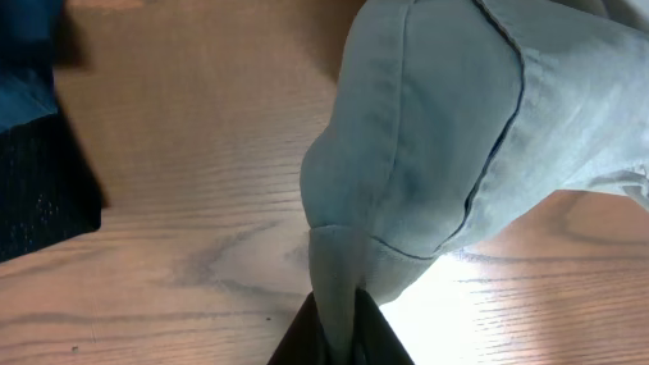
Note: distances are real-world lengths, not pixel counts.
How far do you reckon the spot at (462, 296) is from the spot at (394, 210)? 18.9 centimetres.
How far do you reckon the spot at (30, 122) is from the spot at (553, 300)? 42.6 centimetres.
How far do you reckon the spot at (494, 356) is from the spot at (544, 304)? 6.4 centimetres.
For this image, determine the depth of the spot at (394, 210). 20.4 centimetres.
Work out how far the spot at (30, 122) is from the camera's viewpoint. 29.0 centimetres.
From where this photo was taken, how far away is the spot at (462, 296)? 35.3 centimetres.
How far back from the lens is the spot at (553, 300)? 34.9 centimetres.
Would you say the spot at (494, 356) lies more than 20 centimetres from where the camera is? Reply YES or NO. YES.
